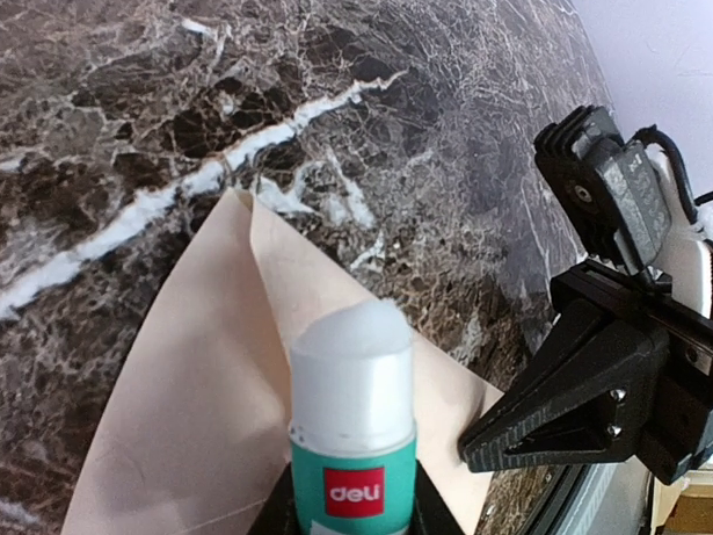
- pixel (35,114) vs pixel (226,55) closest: pixel (35,114)
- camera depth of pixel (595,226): 11.8 cm
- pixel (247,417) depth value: 9.2 cm
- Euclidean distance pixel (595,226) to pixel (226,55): 12.8 cm
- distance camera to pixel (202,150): 9.1 cm
